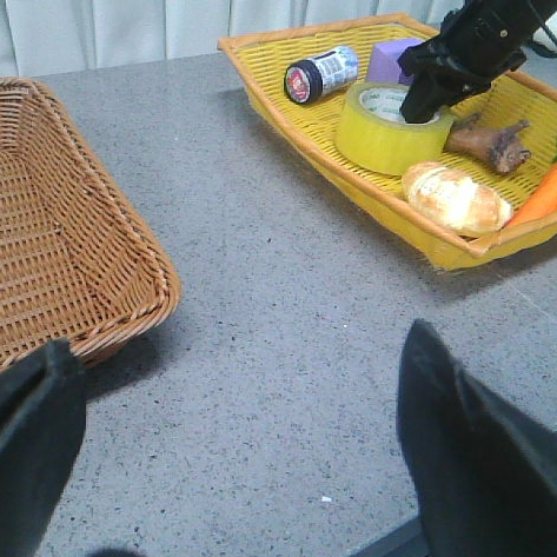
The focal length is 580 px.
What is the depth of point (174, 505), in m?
0.318
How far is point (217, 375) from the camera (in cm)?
38.6
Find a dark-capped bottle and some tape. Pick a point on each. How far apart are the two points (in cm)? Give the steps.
Dark-capped bottle: pixel (320, 73), depth ~ 64.9 cm
Tape: pixel (378, 132), depth ~ 55.1 cm
Gap across the image ~ 9.7 cm
Depth gap = 64.9 - 55.1 = 9.8 cm
Distance = sqrt(gap across the image**2 + depth gap**2) = sqrt(9.7**2 + 9.8**2) = 13.8 cm
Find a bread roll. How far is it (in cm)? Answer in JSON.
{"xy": [456, 197], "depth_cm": 47.1}
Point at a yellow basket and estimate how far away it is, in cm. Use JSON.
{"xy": [340, 171], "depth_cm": 47.8}
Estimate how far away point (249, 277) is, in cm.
46.1
